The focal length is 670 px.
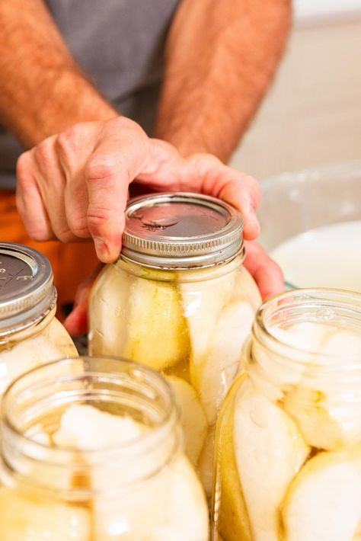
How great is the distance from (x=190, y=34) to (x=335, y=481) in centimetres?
94

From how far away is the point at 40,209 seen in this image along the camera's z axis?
0.64 metres

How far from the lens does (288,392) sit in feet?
1.18

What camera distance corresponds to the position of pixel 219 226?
48 cm

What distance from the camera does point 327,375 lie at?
347mm

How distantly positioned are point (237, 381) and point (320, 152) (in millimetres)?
1818

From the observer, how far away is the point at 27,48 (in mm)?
955

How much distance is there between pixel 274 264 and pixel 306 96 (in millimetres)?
1520

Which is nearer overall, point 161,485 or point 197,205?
point 161,485

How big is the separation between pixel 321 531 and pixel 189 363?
14cm

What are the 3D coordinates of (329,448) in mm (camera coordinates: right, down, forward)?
(79, 94, 354)

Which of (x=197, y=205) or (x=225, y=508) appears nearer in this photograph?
(x=225, y=508)

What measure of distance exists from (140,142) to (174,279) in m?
0.17

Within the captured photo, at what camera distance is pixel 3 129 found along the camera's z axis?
44.7 inches

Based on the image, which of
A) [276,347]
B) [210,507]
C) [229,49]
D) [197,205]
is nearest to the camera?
[276,347]

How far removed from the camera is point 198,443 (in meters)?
0.46

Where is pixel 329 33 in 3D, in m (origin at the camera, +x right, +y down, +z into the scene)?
(0.43, -0.68, 1.92)

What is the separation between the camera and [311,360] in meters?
0.35

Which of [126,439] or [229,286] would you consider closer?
[126,439]

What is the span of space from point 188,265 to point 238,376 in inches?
3.4

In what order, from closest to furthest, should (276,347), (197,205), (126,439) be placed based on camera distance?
(126,439) < (276,347) < (197,205)

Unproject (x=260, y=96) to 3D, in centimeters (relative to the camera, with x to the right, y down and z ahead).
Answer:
(14, -31, 118)

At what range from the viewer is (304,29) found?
188 cm
